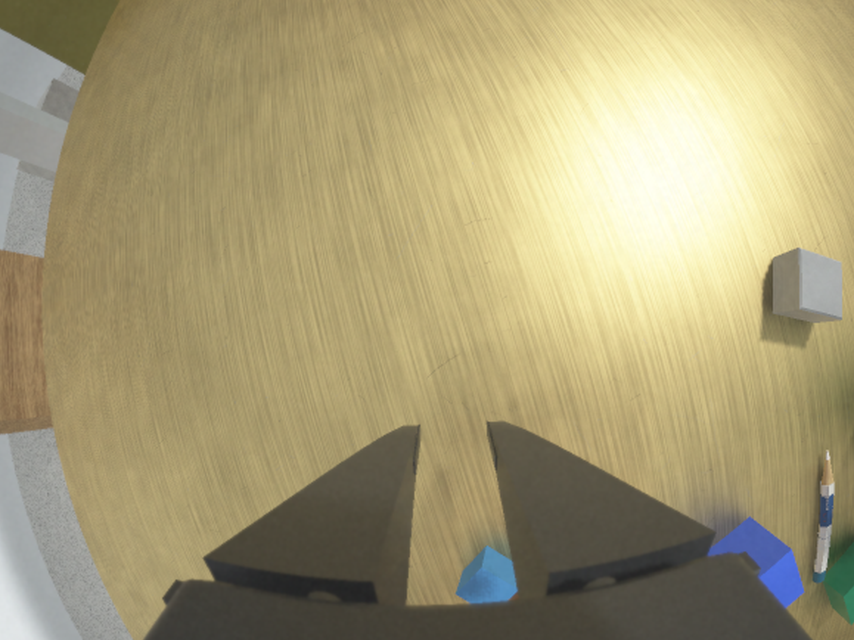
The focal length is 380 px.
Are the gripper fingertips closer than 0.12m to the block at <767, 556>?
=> Nope
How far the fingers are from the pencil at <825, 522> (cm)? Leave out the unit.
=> 24.7
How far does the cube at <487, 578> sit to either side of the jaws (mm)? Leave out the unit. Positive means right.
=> 16
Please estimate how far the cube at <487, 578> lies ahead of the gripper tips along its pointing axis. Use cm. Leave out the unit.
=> 1.5
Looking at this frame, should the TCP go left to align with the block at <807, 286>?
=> Nope
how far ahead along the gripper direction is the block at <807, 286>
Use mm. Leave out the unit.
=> 10
